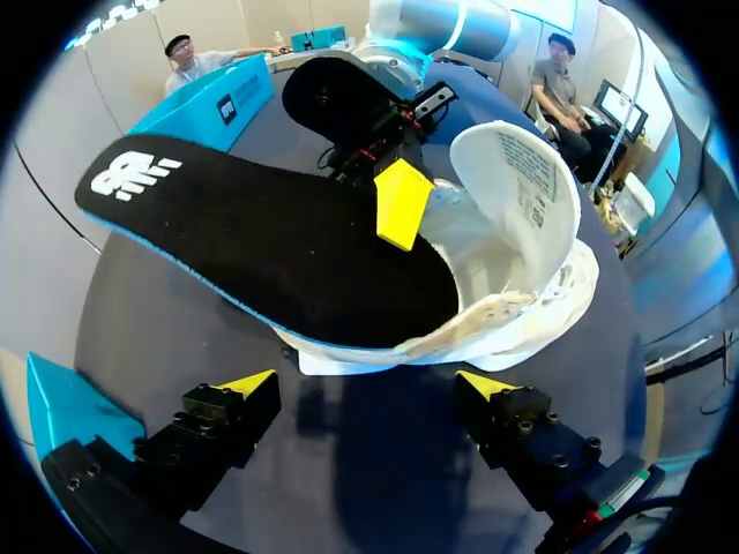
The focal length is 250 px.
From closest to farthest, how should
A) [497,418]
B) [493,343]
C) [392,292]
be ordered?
[497,418] → [392,292] → [493,343]

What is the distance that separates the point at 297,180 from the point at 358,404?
0.164 m

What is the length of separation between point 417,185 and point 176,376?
0.920ft

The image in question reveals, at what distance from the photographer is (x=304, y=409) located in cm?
17.6

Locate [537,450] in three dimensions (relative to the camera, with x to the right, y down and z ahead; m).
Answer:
(0.049, 0.048, 0.044)

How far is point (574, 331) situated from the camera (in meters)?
0.186

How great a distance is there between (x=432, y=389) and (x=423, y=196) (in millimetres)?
146

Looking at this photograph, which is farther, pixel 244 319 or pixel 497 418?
pixel 244 319

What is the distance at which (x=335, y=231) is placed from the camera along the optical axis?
4.12 inches

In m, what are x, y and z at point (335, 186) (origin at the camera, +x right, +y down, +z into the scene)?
(-0.016, -0.047, 0.112)

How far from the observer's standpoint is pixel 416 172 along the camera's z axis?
0.357 ft

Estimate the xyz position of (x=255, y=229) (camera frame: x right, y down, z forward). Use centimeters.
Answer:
(-4.2, -2.0, 8.4)

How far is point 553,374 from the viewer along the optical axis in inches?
6.72

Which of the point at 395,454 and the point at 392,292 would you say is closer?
the point at 392,292

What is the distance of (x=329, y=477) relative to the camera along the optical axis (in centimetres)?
14.9

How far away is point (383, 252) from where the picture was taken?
11.9 cm

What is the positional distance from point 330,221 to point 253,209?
0.034 metres

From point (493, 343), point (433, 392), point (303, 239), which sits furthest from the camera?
point (433, 392)

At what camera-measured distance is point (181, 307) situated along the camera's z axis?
0.220m

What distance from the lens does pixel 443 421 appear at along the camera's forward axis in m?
0.166

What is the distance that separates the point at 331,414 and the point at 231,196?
0.555 feet

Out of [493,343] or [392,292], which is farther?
[493,343]

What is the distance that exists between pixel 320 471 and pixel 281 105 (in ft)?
2.134
